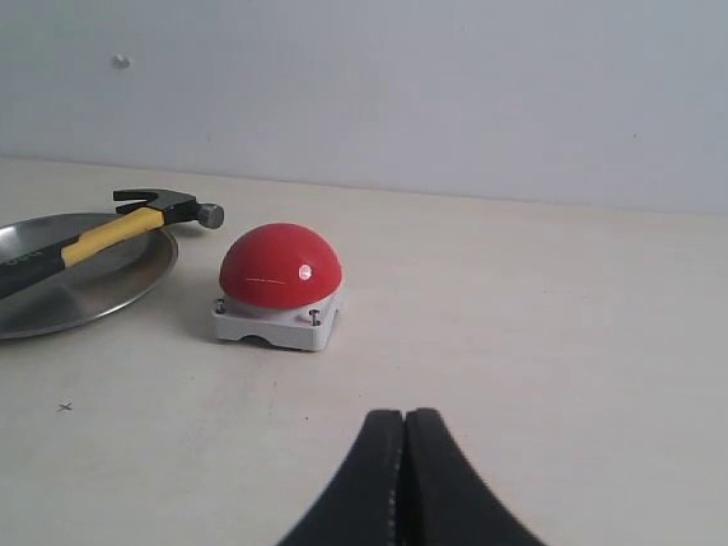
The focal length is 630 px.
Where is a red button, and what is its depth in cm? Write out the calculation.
Position in the image: (281, 266)
Edges: (222, 266), (340, 266)
Span in the image = 340 − 222 = 118 px
True span ≈ 8.7 cm
Depth = focal length × true span ÷ span in the image = 630 × 8.7 ÷ 118 = 46.4 cm
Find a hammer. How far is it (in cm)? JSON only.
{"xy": [154, 209], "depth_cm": 57.5}
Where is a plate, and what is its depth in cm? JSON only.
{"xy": [110, 280], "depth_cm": 54.3}
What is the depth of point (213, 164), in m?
0.76
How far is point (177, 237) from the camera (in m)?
0.62
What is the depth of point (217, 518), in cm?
33.9
